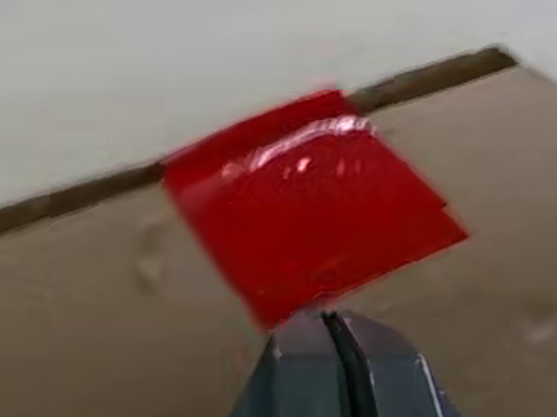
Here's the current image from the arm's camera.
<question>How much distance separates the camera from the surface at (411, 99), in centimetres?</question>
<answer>16.0 centimeters</answer>
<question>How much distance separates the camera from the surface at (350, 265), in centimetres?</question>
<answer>12.3 centimeters</answer>
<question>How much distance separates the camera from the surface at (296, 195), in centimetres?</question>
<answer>13.4 centimeters</answer>
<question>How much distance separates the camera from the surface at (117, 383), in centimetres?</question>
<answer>10.3 centimeters</answer>
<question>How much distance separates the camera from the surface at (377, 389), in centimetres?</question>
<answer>6.9 centimeters</answer>
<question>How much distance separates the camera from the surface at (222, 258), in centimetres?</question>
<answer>12.2 centimeters</answer>
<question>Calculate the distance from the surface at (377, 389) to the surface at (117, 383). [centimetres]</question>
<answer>4.8 centimeters</answer>
